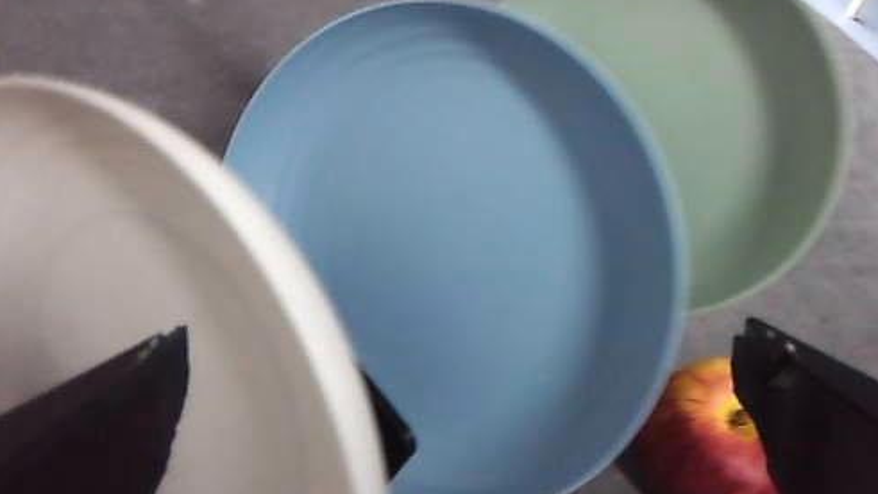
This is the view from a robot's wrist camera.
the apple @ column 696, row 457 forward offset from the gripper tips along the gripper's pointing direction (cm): 18.5
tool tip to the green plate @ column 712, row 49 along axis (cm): 29.8
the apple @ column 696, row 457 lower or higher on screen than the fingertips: lower
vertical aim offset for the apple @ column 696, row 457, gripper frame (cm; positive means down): 17.0
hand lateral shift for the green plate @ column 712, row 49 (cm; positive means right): 12.6
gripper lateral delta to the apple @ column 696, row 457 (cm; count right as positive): 10.4
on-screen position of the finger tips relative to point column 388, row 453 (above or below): above
